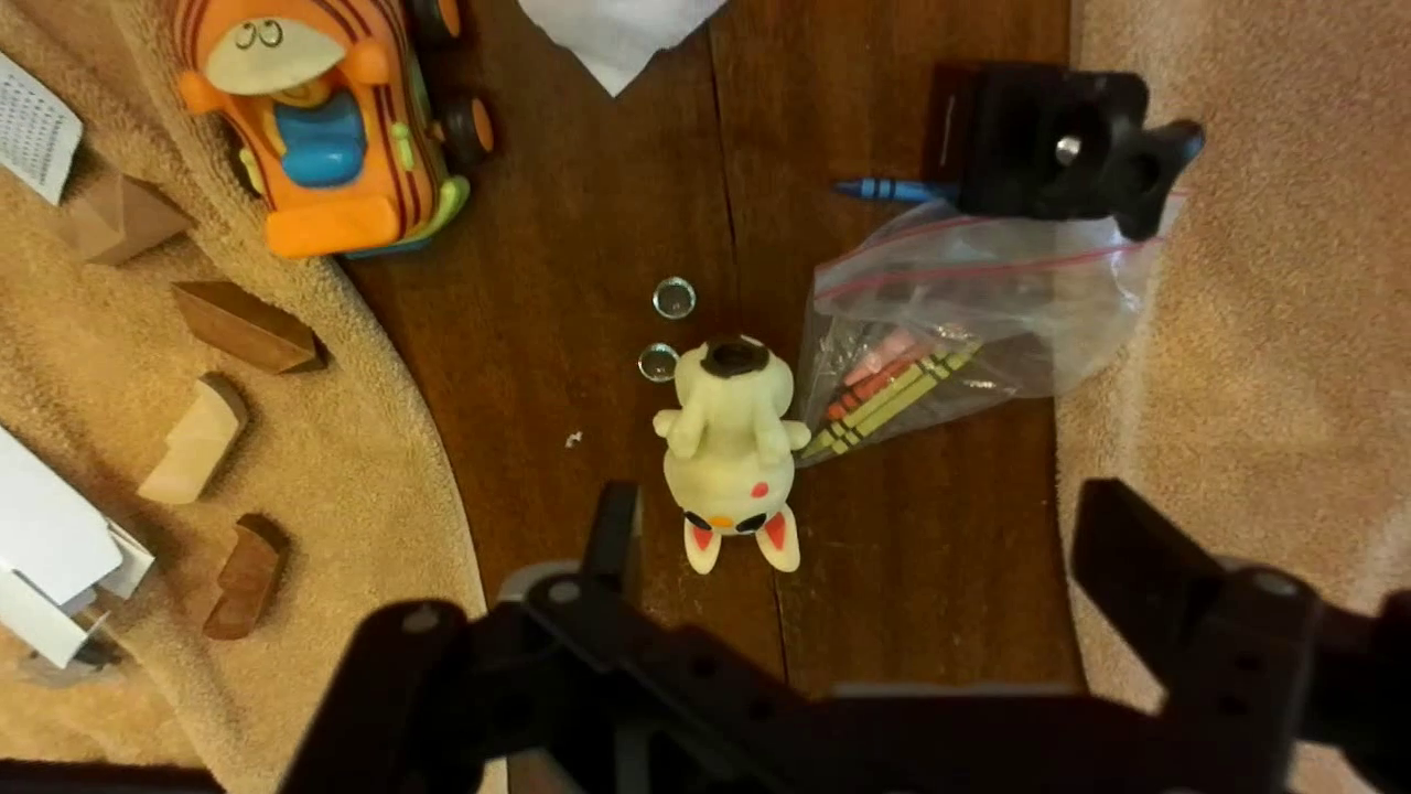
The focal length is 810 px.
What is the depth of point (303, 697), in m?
0.459
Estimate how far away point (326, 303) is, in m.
0.340
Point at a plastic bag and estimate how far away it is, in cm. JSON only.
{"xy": [977, 310], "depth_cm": 31.4}
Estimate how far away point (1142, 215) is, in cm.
23.3
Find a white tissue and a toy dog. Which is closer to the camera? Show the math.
White tissue: at (614, 31), depth ≈ 31.2 cm
Toy dog: at (732, 442), depth ≈ 34.6 cm
Depths: 31.2 < 34.6
Closer to the camera: white tissue
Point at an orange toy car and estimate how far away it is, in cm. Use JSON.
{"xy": [301, 64], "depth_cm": 26.4}
